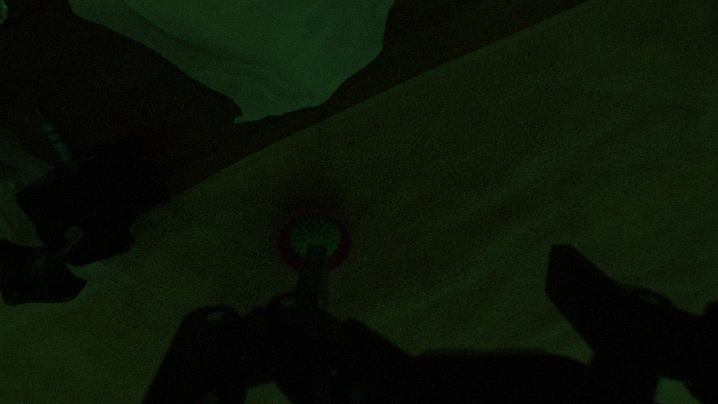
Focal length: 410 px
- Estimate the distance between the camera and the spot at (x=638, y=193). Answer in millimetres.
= 342
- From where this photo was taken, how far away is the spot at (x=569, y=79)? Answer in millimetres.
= 294
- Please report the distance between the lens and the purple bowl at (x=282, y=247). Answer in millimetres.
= 304
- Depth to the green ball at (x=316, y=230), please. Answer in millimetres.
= 302
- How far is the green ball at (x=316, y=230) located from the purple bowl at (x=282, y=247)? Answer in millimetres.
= 29
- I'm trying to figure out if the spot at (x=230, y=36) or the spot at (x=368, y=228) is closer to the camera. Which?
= spot at (x=230, y=36)
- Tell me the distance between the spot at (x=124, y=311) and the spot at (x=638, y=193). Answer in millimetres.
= 448
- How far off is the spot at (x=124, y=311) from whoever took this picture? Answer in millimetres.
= 360
